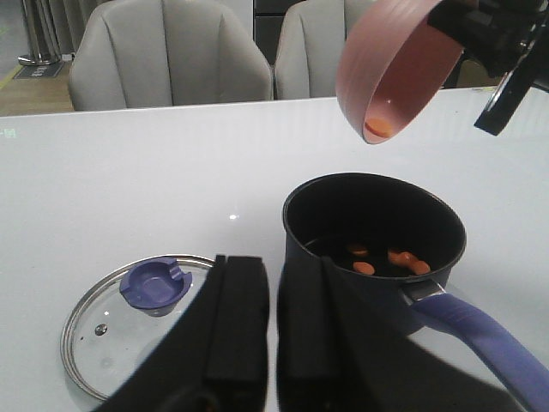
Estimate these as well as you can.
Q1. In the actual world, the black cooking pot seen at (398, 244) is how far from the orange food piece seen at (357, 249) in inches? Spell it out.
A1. Two inches.

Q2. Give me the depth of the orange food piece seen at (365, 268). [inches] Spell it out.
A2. Eighteen inches.

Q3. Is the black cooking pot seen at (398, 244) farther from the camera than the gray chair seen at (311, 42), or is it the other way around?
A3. The gray chair.

